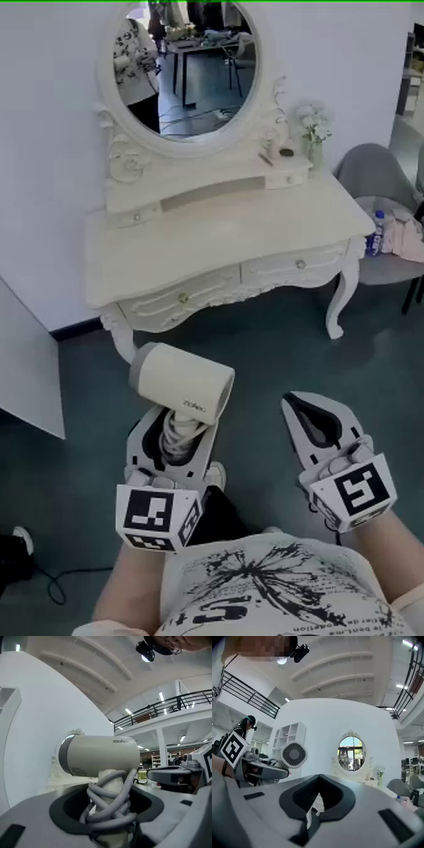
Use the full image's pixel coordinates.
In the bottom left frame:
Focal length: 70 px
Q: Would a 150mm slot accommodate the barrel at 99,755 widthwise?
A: yes
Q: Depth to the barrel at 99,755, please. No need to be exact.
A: about 10cm
